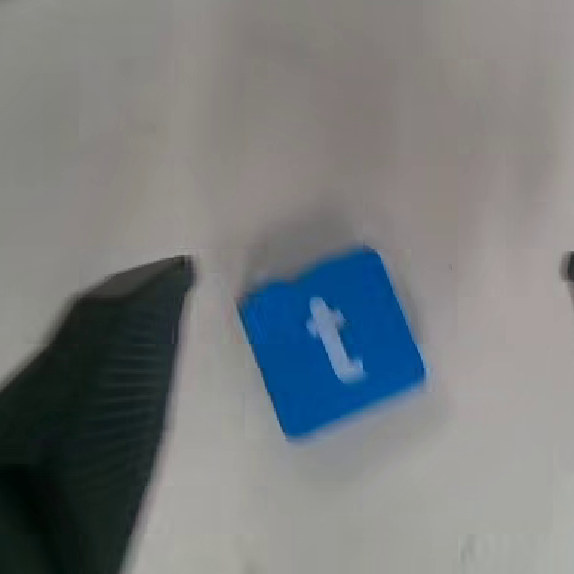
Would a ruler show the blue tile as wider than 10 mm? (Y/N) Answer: Y
